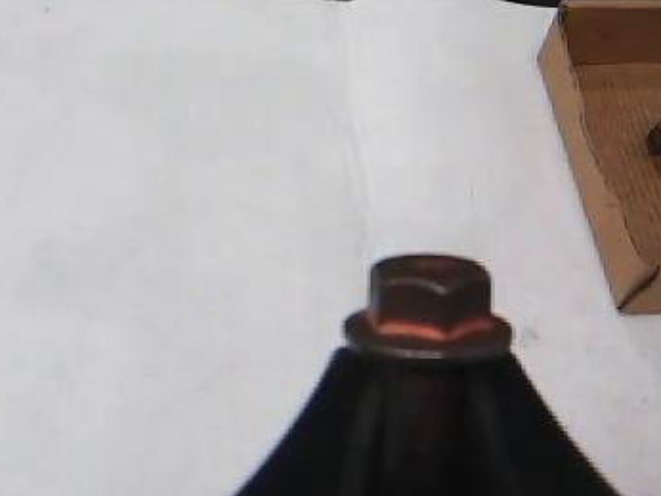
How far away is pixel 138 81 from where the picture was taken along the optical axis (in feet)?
1.407

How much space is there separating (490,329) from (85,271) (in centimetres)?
29.0

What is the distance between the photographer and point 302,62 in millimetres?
449

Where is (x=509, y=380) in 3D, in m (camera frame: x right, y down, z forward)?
(0.020, 0.015, 0.107)

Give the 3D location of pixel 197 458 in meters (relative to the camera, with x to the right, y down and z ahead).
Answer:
(-0.046, 0.073, 0.346)

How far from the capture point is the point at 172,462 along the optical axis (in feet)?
1.130

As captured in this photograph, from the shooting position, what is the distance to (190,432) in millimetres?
351

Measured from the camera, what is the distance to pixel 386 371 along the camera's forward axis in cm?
10.7

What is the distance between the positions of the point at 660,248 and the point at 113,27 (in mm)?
272

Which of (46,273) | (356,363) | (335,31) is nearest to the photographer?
(356,363)

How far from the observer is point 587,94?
467 mm

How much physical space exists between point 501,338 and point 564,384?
28.6 centimetres

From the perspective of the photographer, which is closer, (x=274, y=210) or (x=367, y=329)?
(x=367, y=329)

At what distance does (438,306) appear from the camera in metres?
0.106

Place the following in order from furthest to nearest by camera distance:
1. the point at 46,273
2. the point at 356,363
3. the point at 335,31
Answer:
the point at 335,31 > the point at 46,273 > the point at 356,363

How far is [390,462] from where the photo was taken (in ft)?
0.357

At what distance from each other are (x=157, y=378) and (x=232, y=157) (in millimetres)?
105

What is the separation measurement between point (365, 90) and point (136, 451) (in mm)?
195

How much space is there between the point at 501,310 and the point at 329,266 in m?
0.074

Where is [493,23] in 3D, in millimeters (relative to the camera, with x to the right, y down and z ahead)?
(85, -117, 479)

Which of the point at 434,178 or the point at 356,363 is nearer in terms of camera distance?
the point at 356,363

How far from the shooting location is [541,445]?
0.092 m

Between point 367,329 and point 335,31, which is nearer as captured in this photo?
point 367,329
